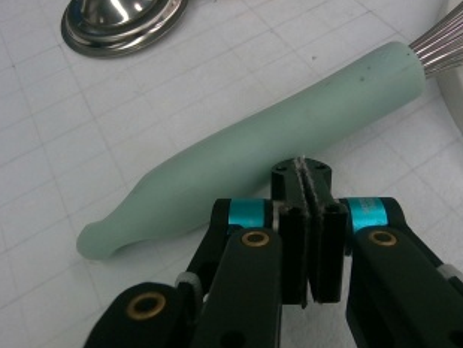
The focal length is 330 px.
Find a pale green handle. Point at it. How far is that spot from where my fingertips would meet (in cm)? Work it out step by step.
Where the fingertips would meet: pixel (290, 193), depth ~ 11.2 cm
Pale green handle: pixel (218, 171), depth ~ 10.8 cm
Forward = object depth - fingertip depth = 10.8 - 11.2 = -0.4 cm
Right of the fingertips ~ -2.4 cm
Down from the fingertips ~ -0.8 cm
Distance = sqrt(forward**2 + right**2 + down**2) = sqrt((-0.4)**2 + (-2.4)**2 + (-0.8)**2) = 2.6 cm
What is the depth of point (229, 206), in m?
0.082
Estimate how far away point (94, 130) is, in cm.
14.3
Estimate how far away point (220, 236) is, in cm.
7.6
